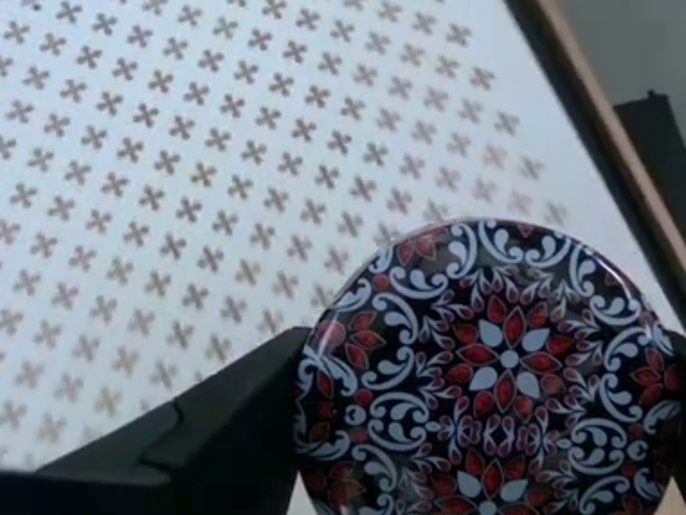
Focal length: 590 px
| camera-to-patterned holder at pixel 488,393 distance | 3 inches |
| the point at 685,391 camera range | 3 inches |
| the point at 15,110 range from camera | 7 inches |
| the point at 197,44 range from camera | 7 inches |
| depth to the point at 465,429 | 3 inches |
